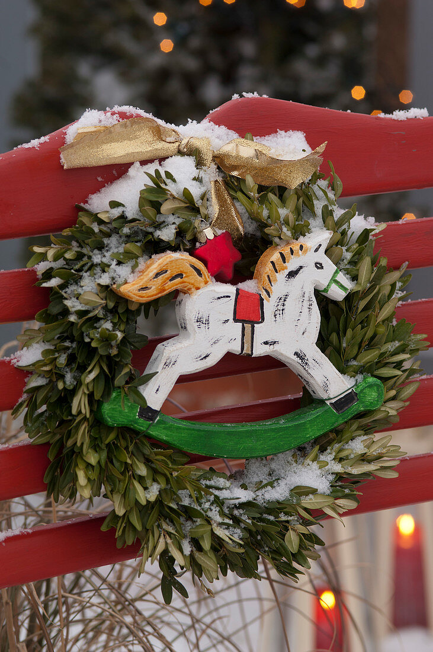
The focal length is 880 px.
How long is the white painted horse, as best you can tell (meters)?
Roughly 0.172 m
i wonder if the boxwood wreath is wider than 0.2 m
Yes
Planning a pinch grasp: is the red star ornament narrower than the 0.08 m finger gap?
Yes
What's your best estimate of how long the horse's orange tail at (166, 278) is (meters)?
Roughly 0.067 m
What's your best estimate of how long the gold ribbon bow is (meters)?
Roughly 0.185 m
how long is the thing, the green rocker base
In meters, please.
Roughly 0.220 m
